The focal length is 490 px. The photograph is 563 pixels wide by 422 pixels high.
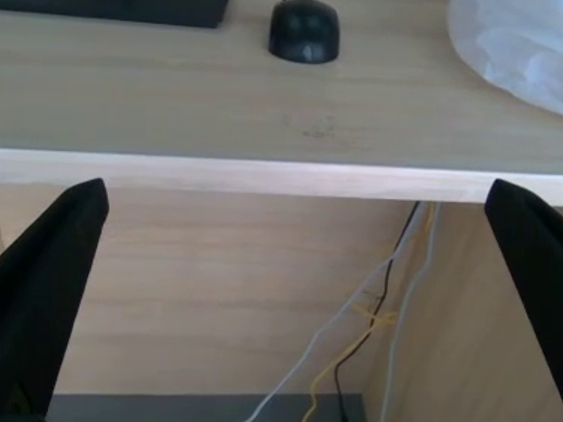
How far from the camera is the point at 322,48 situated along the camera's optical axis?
1.106 feet

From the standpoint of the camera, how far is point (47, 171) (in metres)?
0.227

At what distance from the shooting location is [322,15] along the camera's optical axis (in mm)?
343

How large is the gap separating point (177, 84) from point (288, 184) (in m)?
0.102

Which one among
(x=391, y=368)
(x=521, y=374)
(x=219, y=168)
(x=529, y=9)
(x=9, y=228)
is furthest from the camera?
(x=391, y=368)

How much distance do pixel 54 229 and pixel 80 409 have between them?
108.5 centimetres

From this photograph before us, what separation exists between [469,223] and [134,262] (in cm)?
55.1

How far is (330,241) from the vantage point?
2.764 feet

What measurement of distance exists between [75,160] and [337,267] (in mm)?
694

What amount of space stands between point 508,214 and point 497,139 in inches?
6.49

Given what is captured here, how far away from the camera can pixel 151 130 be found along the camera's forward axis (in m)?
0.242

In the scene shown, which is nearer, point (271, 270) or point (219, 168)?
point (219, 168)

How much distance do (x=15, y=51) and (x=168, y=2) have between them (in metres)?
0.140

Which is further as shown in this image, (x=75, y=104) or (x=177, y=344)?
(x=177, y=344)

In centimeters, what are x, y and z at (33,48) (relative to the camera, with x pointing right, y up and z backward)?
(-15.8, 10.3, -30.1)

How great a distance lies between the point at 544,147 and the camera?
10.61 inches

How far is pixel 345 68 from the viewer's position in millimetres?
333

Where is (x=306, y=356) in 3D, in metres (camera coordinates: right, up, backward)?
(0.050, -0.309, -1.027)

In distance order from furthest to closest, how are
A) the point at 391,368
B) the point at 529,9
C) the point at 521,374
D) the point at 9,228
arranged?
the point at 391,368 > the point at 9,228 > the point at 521,374 > the point at 529,9

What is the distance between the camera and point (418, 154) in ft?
0.820

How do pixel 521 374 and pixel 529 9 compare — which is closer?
pixel 529 9

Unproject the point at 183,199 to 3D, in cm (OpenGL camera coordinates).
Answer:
(-15.8, 1.8, -76.9)

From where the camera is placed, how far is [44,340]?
0.089 meters
